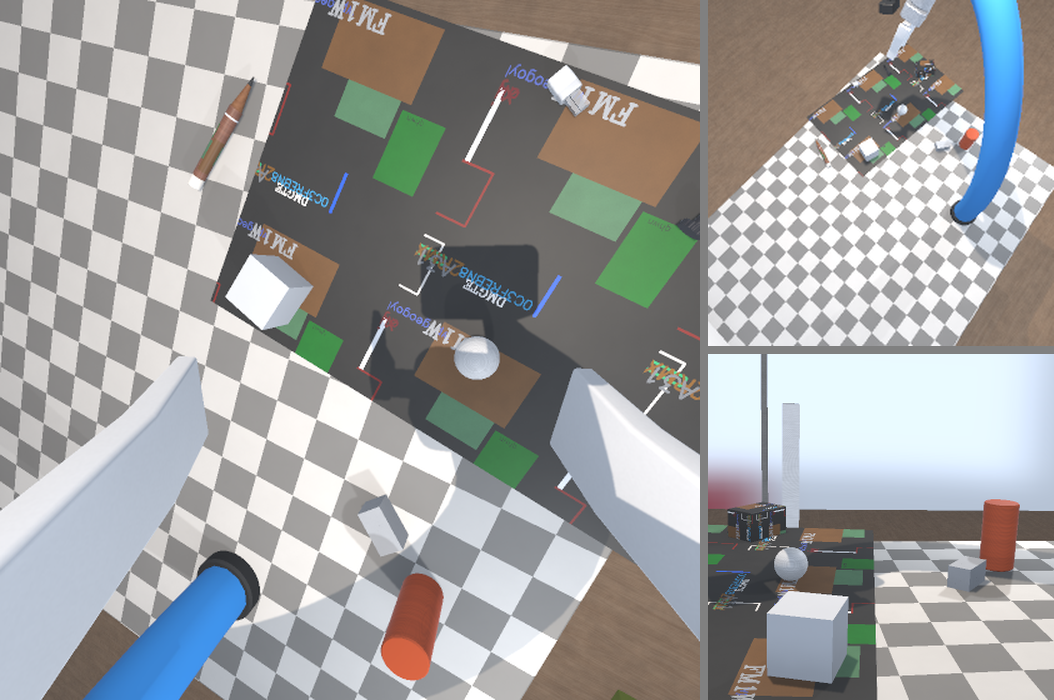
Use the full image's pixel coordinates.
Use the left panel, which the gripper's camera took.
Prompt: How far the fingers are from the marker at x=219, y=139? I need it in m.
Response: 0.440 m.

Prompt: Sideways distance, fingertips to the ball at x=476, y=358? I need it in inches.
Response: Right 4.0 in.

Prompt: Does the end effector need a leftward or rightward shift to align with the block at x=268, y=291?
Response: Left.

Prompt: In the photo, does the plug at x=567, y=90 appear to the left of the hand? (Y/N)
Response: N.

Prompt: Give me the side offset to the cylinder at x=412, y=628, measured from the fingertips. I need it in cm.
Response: Right 5.1 cm.

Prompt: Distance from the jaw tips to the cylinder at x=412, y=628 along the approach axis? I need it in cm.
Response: 14.0 cm.

